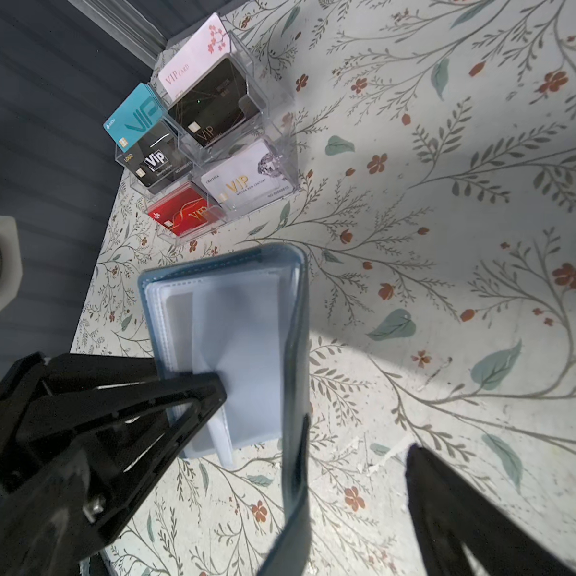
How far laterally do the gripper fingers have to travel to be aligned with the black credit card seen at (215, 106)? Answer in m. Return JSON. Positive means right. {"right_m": -0.028}
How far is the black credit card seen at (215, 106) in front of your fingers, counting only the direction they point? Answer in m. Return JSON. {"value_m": 0.285}
